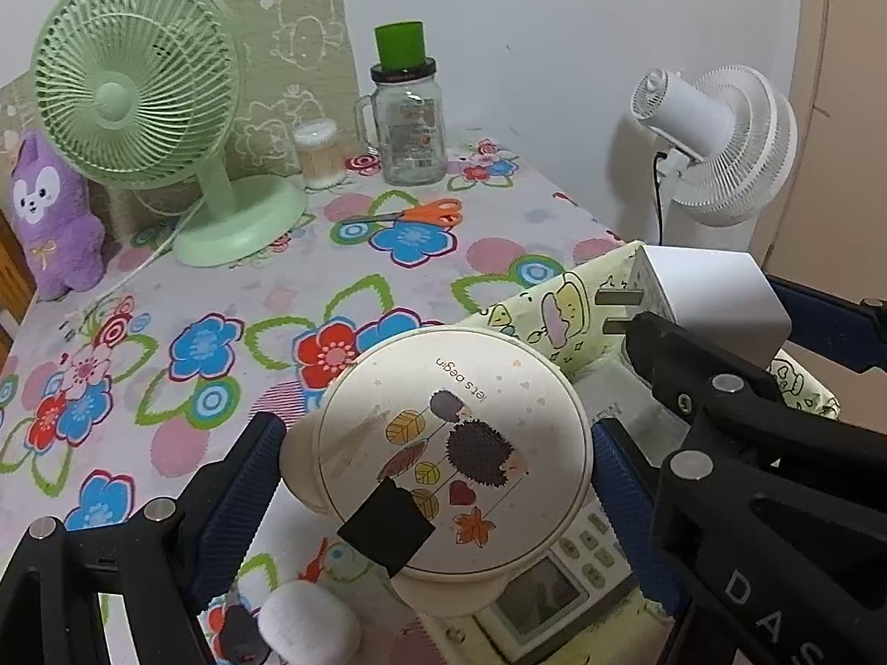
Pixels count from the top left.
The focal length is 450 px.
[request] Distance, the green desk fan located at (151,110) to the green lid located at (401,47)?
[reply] About 25 centimeters.
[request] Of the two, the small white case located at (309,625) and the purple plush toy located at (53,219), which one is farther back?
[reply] The purple plush toy.
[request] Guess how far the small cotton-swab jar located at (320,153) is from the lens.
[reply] About 51 centimeters.
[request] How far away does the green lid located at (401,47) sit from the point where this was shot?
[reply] About 41 centimeters.
